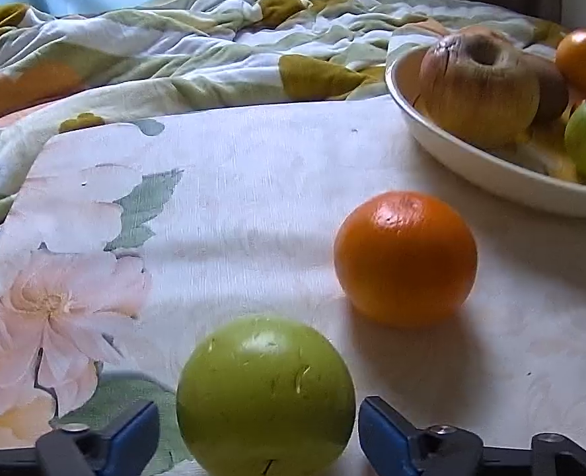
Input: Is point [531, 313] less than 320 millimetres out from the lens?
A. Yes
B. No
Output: A.
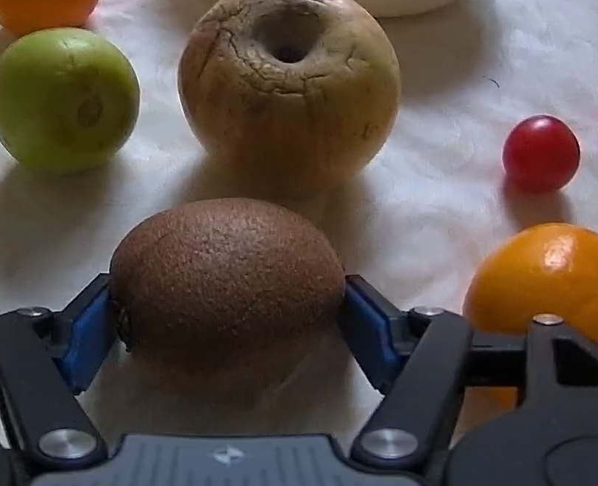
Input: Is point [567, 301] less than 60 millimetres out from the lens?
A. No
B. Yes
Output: A.
